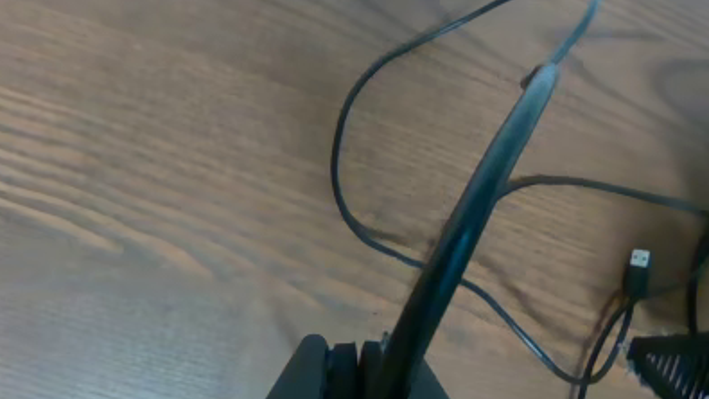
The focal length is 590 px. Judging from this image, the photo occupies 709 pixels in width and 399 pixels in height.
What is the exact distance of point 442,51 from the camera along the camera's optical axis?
1.451 ft

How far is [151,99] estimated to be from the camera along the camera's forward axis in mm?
392

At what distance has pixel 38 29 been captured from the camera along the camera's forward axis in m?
0.385

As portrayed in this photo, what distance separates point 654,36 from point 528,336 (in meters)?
0.278

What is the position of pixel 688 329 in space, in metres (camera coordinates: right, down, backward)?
(0.251, 0.098, -0.442)

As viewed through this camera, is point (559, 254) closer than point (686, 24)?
Yes

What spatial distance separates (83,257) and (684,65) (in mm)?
490

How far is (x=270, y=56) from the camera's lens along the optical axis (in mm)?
414

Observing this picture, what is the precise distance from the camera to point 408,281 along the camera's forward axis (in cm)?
40.6

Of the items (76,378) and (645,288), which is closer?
(76,378)

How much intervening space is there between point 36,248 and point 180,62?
0.152m

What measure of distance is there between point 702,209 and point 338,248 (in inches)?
11.71

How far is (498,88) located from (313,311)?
0.715 feet

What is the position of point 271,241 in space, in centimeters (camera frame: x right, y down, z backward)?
(-5.5, 2.8, -39.2)

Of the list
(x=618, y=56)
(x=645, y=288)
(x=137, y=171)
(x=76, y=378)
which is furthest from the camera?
(x=618, y=56)

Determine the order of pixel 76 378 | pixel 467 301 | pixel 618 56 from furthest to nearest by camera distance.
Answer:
pixel 618 56, pixel 467 301, pixel 76 378

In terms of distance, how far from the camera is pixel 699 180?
46.8 centimetres

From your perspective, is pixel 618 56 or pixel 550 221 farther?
pixel 618 56

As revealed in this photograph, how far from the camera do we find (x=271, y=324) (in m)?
0.383

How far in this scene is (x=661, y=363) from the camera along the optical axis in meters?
0.330

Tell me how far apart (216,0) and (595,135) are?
30.7 centimetres

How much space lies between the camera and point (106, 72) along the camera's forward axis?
1.277 feet

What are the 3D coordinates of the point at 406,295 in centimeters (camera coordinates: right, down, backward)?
(3.5, 6.5, -40.4)
